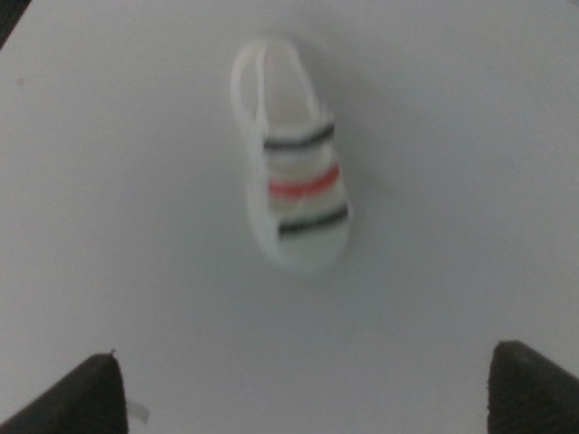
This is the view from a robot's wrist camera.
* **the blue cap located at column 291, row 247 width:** not visible
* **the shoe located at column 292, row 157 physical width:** 2 in
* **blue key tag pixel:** not in the image
